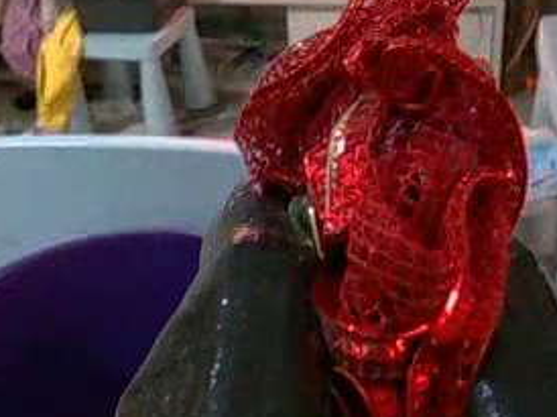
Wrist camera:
Find the distance between the crumpled red foil wrapper at (x=399, y=188) and the camera. Give it in centimeters. No need to be exact. Leave out the unit. -> 7
Find the distance between the spot at (x=499, y=110) and the camera. Give it in centimeters. No need to be exact. Leave out the unit. -> 7
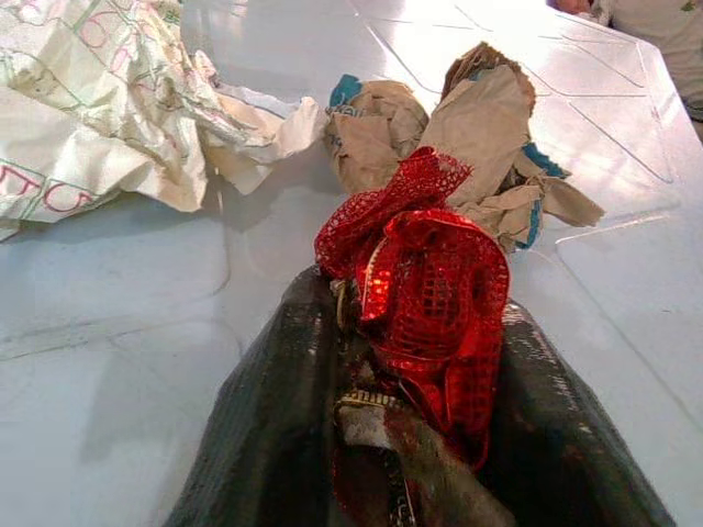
Find the distance between the spot at (x=254, y=232) and the camera. Give it in centimeters. No need to be exact. Leave out the unit. -> 13
Find the distance between the shiny red foil wrapper at (x=423, y=286) and the camera. Give it in centimeters. No need to be exact. Leave out the unit. -> 7
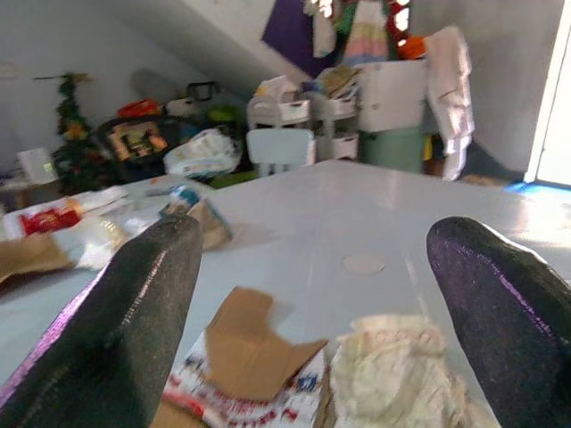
Find the distance between the crumpled whitish bag at (x=397, y=358) and the camera. Give it in centimeters. No need to be exact. Leave out the unit. -> 27
Find the distance between the spot at (x=376, y=344) and the camera. Give it in centimeters. No need to be exact. Leave out the unit. -> 29
